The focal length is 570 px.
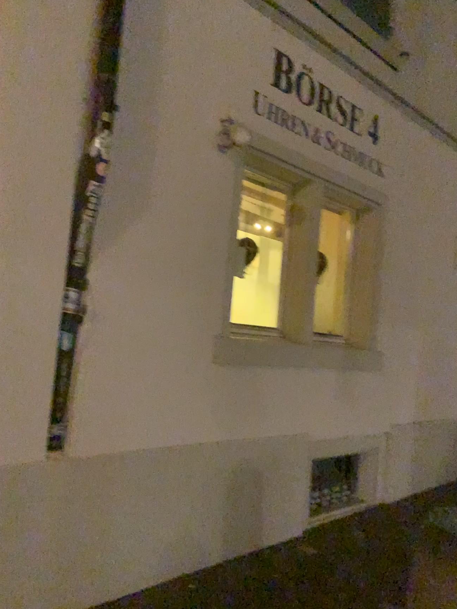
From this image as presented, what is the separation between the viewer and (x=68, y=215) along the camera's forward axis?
2.72 m

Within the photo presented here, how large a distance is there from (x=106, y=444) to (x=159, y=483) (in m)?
0.45

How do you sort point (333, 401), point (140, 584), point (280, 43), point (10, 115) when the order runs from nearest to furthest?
point (10, 115) → point (140, 584) → point (280, 43) → point (333, 401)

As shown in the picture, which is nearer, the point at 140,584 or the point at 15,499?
the point at 15,499

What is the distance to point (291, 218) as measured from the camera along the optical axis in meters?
4.28

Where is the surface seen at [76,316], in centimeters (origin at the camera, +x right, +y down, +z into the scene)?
(-75, 6, 277)

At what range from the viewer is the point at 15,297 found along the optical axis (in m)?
2.52

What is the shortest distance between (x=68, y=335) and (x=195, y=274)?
35.8 inches

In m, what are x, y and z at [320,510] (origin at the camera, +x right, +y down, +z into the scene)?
(0.73, 1.63, 4.52)

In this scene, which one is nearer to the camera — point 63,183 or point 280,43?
point 63,183

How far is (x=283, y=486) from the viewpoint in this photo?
4.04 m

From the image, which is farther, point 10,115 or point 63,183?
point 63,183

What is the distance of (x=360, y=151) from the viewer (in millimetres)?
4668

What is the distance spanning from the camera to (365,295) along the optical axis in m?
4.85

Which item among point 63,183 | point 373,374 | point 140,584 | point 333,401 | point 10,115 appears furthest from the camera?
point 373,374

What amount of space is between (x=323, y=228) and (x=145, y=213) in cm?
218

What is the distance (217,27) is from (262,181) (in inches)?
45.5

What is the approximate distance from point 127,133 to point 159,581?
2489 mm

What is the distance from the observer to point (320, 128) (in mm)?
4259

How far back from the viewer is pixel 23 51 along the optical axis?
99.0 inches

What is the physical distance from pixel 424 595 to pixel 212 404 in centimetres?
149

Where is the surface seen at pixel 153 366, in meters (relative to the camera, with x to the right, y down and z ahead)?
(-0.42, 0.35, 3.13)

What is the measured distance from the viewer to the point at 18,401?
254 cm
